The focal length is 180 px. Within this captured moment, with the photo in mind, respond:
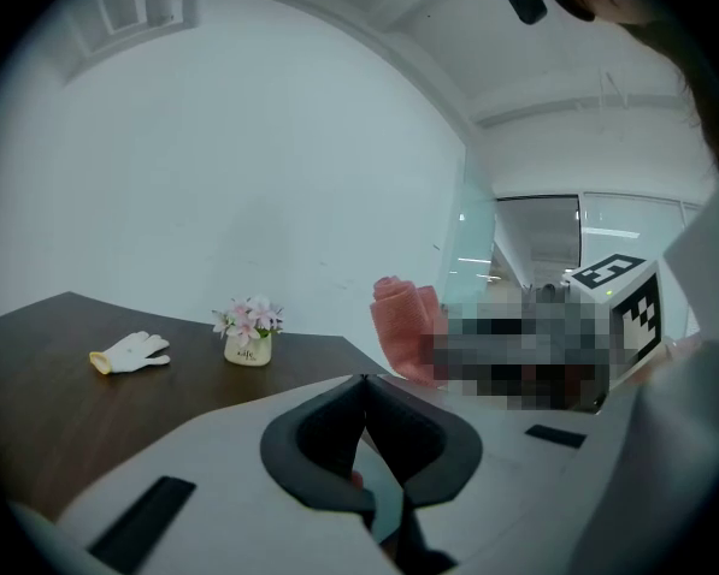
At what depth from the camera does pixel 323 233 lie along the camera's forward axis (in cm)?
79.7

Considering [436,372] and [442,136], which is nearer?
[436,372]

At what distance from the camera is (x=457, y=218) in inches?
55.34

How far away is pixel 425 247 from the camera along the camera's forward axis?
120.7cm

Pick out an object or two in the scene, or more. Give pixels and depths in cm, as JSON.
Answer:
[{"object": "cloth", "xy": [402, 321], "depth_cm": 14.3}]

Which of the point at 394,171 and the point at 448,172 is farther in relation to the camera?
the point at 448,172

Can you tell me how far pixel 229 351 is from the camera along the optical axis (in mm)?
417

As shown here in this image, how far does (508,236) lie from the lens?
2337 millimetres

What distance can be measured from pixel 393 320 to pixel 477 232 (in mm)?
1989

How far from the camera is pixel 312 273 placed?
0.791 m

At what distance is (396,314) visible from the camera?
14.3 centimetres

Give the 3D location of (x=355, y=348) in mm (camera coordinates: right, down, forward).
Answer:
(-17, 272, 790)

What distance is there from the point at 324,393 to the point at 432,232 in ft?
4.455

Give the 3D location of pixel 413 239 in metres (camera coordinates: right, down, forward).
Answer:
(0.349, -0.310, 1.130)

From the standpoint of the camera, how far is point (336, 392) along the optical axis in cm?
8.7

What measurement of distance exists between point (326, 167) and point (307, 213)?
248 mm

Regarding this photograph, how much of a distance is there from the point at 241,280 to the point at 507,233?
3.342m

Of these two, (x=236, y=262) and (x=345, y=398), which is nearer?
(x=345, y=398)
